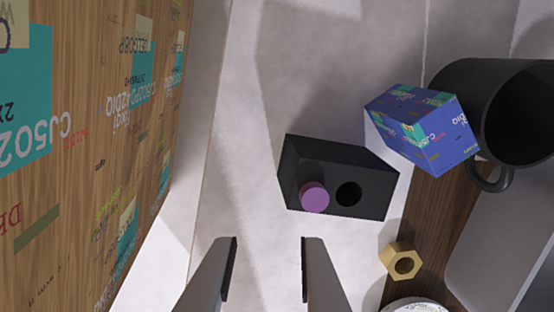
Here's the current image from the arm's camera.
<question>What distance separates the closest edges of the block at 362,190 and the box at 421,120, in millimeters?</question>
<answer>19 millimeters</answer>
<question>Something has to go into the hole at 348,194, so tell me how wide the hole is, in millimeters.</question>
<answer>23 millimeters</answer>
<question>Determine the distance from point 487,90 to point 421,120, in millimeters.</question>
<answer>63 millimeters</answer>
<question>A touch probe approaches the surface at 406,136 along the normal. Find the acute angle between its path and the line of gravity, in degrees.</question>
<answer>90°</answer>
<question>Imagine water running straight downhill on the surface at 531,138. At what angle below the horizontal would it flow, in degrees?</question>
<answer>90°</answer>
